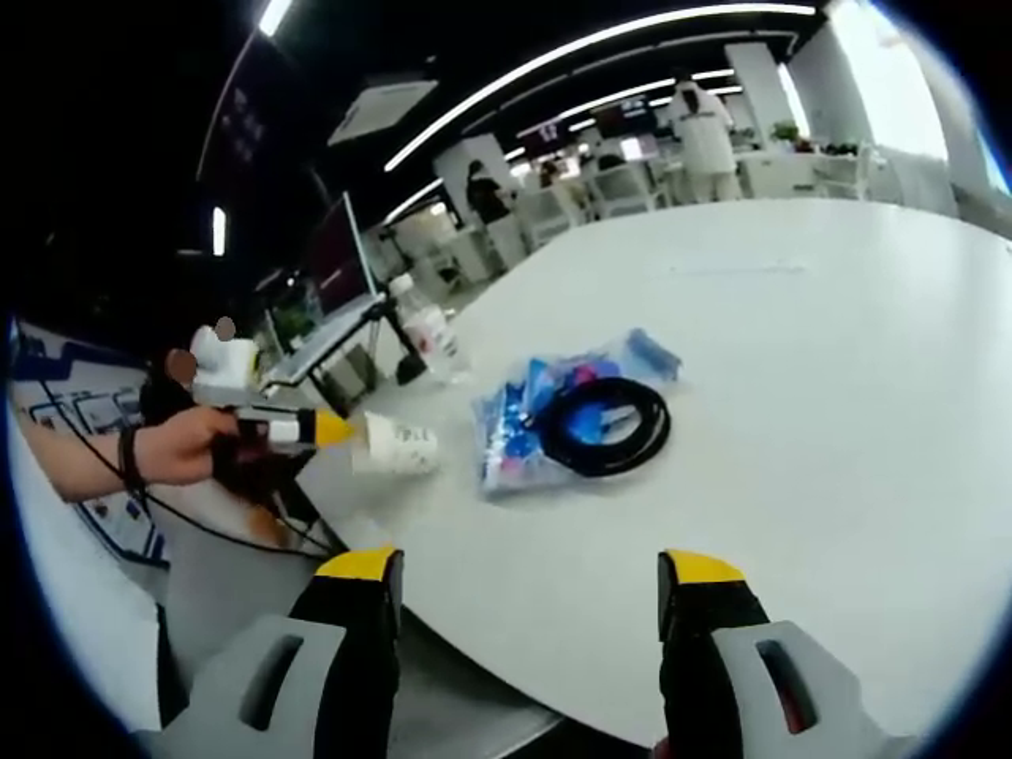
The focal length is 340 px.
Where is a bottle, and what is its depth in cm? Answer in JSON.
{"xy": [422, 320], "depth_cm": 44.1}
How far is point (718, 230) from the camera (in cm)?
58.2
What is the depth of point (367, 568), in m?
0.085
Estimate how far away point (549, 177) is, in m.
2.593
